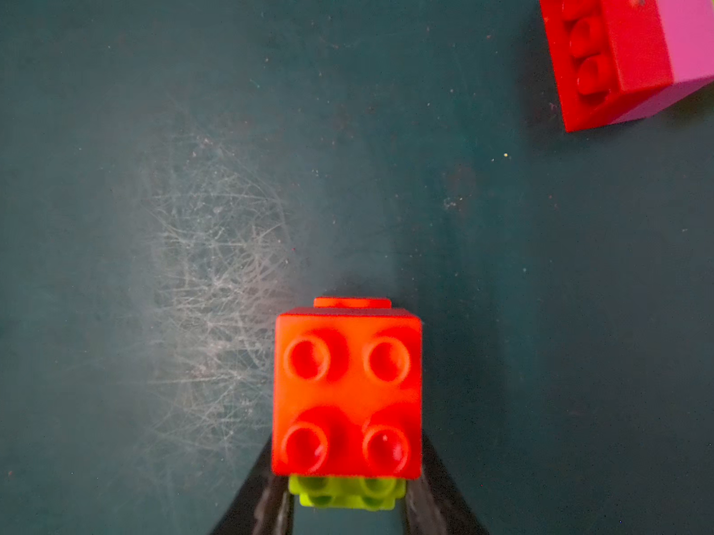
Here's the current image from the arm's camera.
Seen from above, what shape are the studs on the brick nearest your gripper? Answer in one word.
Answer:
Round
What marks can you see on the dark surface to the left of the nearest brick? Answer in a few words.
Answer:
Pale, criss-crossing scratches
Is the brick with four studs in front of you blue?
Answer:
No, the brick with four studs is red-orange, not blue.
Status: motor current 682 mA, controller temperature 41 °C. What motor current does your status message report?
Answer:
The reported motor current is 682 mA.
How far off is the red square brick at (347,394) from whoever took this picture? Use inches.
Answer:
2.8 inches.
